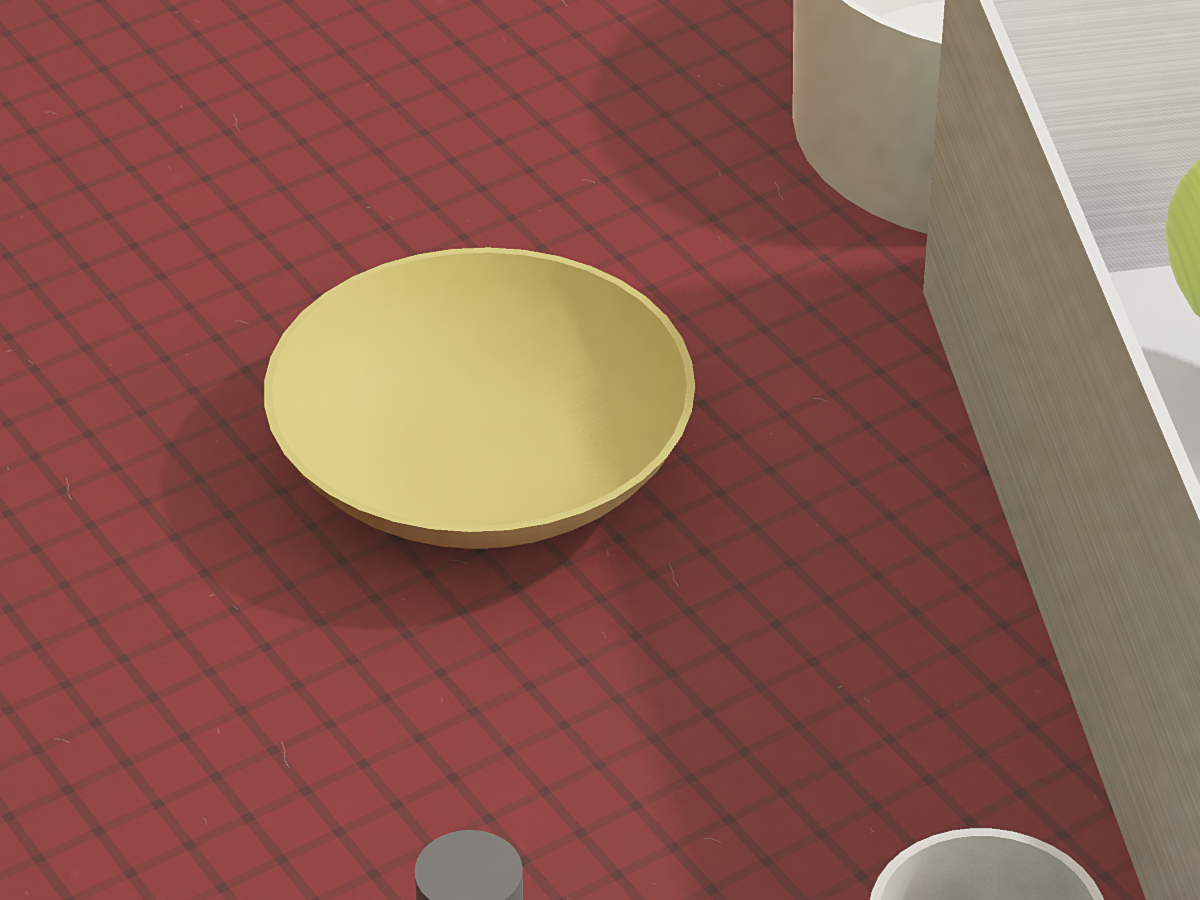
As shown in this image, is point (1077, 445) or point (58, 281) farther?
point (58, 281)

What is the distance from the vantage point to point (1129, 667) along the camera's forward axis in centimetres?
121.7

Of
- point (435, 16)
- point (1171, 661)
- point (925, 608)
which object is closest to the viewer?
point (1171, 661)

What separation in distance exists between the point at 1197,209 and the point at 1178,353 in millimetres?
108

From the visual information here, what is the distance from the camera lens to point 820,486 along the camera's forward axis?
1379 millimetres

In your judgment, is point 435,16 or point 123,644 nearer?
point 123,644

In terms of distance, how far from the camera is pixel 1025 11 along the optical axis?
137.3cm

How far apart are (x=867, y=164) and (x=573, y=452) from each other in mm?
189

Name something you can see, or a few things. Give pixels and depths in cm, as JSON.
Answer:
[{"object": "bowl", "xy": [479, 395], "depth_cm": 141.1}]

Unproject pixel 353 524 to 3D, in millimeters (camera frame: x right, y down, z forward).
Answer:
(-90, 27, 1364)

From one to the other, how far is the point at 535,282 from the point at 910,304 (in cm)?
15.0

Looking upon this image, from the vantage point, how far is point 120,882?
123.7 centimetres

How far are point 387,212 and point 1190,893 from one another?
483 millimetres

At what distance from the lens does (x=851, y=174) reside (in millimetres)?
1495

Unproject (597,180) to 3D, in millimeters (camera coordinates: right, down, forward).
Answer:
(-1, -109, 1514)

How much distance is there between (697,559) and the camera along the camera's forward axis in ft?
4.430

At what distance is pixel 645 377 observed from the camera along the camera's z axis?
54.79 inches

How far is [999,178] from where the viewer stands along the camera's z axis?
51.84 inches
